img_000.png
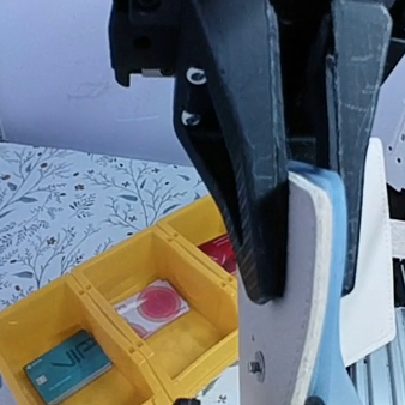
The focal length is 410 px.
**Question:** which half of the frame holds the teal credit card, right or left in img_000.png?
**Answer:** Left.

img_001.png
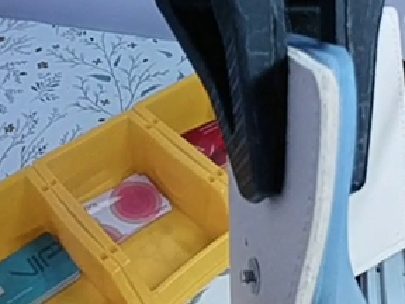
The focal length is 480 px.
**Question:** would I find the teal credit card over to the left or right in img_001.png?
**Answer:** Left.

